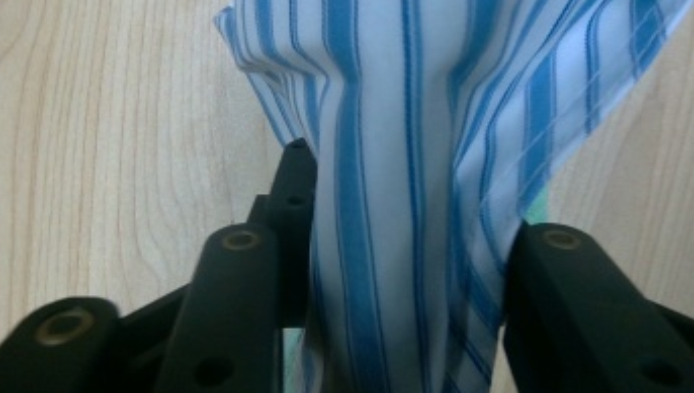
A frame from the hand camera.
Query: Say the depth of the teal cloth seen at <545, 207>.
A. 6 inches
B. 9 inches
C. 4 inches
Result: A. 6 inches
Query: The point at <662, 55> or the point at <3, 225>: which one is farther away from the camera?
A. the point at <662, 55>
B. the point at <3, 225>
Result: B. the point at <3, 225>
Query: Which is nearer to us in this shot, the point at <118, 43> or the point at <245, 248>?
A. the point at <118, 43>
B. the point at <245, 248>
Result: B. the point at <245, 248>
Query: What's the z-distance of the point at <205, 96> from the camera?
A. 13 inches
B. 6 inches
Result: B. 6 inches
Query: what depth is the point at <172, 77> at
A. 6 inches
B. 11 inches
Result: A. 6 inches
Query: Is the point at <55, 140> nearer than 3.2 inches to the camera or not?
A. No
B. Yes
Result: A. No
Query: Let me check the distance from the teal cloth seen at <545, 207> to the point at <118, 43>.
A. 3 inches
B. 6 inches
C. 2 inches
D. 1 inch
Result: B. 6 inches
